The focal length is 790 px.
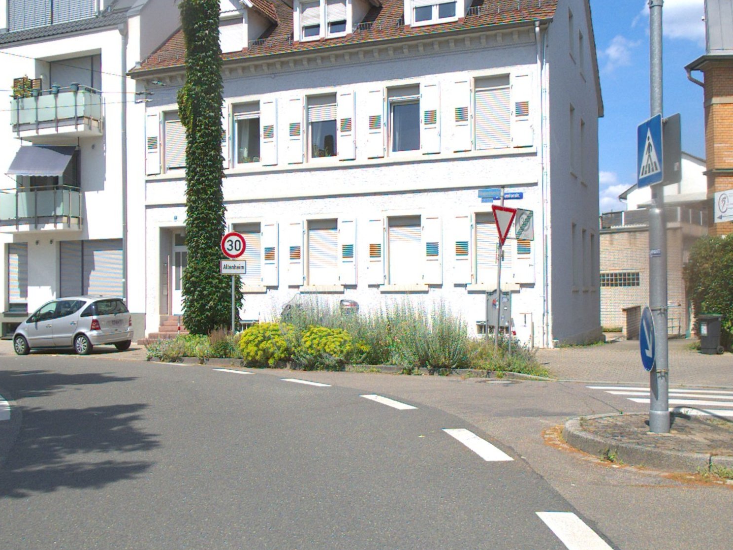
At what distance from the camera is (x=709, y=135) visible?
23.9 m

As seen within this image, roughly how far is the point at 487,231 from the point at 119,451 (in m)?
16.2

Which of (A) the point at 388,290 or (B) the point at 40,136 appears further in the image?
(B) the point at 40,136

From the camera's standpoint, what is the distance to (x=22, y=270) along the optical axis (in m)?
28.0

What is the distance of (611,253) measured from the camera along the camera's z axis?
45271 mm

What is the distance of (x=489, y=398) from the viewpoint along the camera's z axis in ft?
35.5

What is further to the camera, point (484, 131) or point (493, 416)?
point (484, 131)

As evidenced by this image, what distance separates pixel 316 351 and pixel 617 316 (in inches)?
1286

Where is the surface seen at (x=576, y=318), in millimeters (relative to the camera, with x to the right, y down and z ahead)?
(6656, 1311, 25460)

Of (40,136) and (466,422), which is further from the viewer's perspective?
(40,136)

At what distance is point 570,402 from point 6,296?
2347cm

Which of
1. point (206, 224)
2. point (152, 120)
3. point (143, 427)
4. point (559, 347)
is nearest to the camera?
point (143, 427)

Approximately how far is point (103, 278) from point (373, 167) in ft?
33.6

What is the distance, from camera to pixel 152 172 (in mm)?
25744

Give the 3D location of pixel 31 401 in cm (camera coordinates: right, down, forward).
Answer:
(-462, 166, 1083)

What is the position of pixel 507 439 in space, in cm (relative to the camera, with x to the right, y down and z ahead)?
(139, 155, 790)

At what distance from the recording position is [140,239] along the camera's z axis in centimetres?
2589

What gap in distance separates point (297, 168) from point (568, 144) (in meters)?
8.41

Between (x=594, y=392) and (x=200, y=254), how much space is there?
35.4 ft

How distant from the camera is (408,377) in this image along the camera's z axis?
1436 centimetres

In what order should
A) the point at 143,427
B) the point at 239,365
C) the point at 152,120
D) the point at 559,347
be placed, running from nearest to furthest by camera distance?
the point at 143,427 < the point at 239,365 < the point at 559,347 < the point at 152,120

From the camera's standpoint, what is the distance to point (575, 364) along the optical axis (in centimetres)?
1722

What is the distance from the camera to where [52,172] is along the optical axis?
2574 cm
